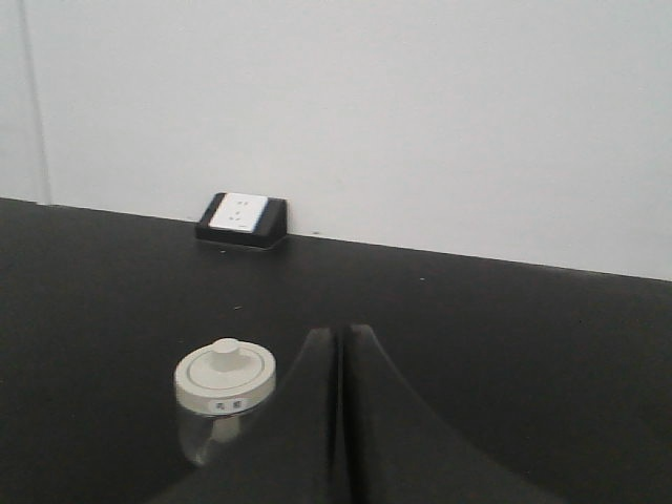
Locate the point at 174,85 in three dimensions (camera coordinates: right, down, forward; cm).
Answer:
(-30.2, -28.1, 98.2)

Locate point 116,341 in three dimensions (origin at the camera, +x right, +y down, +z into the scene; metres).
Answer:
(-0.264, 0.129, 0.627)

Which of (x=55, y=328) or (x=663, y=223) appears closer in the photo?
(x=55, y=328)

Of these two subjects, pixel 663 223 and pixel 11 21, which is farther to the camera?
pixel 11 21

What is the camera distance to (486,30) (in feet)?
2.577

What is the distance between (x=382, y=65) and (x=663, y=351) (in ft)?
1.862

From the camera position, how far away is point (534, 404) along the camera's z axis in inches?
20.75

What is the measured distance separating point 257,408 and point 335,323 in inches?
10.15

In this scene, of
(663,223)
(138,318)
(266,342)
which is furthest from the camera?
(663,223)

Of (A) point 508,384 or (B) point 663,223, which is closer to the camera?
(A) point 508,384

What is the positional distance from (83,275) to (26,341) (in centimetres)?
19.1

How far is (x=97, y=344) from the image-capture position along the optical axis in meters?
0.619

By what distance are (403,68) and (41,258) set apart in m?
0.671

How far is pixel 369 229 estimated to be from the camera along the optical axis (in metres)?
0.947

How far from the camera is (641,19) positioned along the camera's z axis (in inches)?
28.52

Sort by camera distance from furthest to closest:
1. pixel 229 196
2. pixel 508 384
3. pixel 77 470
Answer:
pixel 229 196, pixel 508 384, pixel 77 470

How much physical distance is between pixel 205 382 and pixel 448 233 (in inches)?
23.04

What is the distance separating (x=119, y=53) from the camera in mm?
998

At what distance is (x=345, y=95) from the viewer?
34.78 inches

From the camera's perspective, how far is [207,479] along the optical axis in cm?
6.7

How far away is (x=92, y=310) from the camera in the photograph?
699 mm

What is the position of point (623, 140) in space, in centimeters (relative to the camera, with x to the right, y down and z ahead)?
(42.7, -14.0, 77.9)

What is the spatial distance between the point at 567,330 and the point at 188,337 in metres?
0.478
